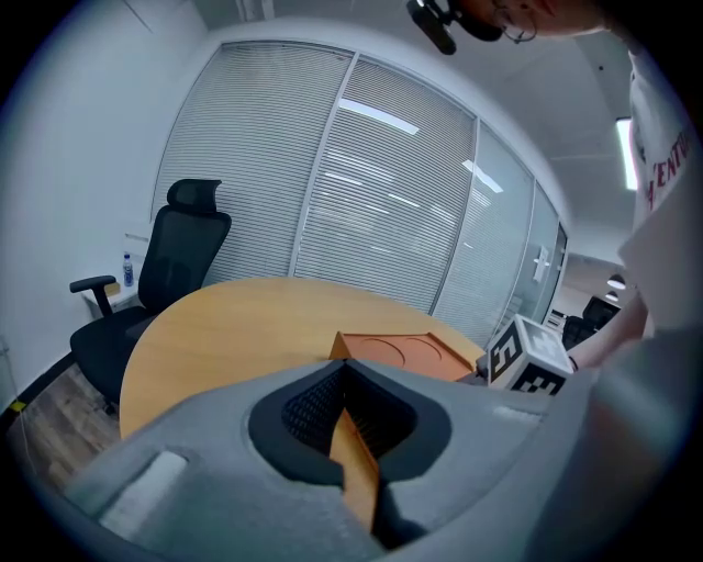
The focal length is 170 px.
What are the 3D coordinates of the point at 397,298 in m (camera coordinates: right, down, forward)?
(0.331, 0.134, 1.140)

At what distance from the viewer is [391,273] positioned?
1.08 m

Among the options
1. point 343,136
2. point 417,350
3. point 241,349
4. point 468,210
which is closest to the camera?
point 241,349

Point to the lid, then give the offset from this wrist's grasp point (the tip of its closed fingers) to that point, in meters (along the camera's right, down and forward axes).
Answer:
(401,352), offset (0.087, 0.084, 0.176)

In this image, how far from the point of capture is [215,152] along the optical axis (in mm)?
672

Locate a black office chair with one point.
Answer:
(176,253)

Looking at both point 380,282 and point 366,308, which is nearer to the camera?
point 366,308

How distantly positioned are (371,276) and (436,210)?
65.1cm

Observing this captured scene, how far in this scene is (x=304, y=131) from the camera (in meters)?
0.76

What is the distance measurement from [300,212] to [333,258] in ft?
1.08

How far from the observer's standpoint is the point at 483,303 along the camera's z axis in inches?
53.01

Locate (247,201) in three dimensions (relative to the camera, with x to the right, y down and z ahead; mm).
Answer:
(-580, -441, 803)

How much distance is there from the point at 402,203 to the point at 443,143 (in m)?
0.61

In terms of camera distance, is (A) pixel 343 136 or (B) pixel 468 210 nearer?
(A) pixel 343 136

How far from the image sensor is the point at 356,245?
0.99 m

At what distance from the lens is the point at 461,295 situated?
1.26m

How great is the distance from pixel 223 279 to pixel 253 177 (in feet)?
2.08

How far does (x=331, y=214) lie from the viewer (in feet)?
3.00

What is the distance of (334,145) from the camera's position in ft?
2.64
